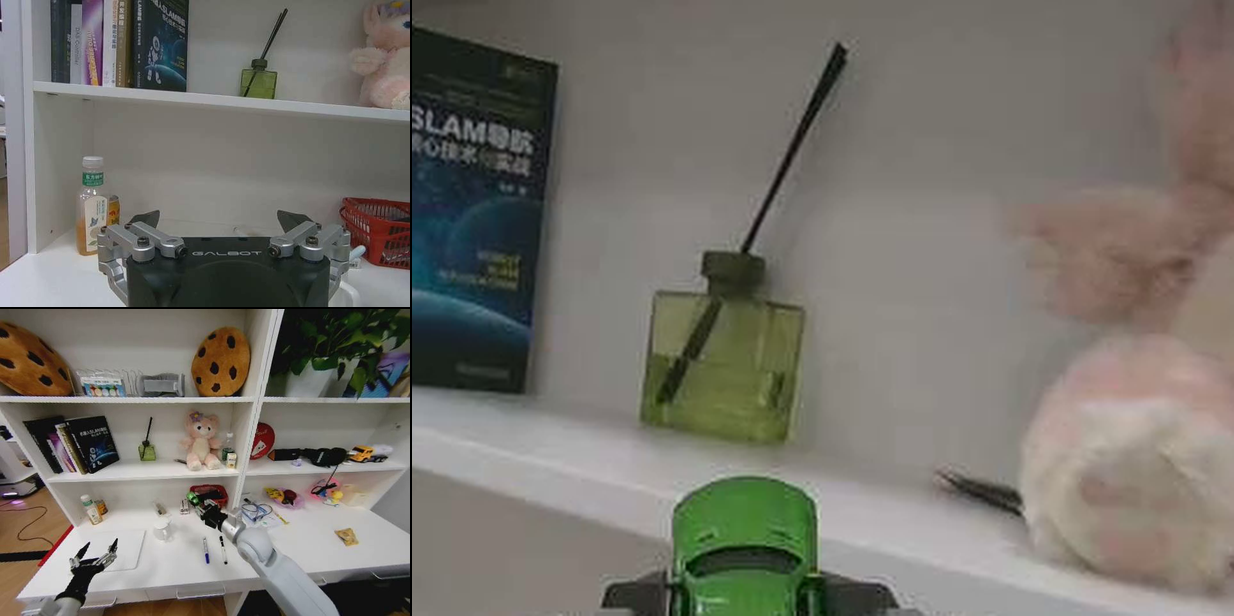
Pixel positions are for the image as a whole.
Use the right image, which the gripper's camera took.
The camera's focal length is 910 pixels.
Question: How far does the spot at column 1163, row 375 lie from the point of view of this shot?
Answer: 31.4 centimeters

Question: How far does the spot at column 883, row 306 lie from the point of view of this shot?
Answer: 56.3 centimeters

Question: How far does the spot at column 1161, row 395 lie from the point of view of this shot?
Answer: 29.3 centimeters

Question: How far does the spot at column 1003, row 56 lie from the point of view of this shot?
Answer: 54.4 centimeters

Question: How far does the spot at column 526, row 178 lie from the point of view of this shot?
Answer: 67.9 centimeters

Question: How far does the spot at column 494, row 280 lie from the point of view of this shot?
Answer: 66.1 centimeters

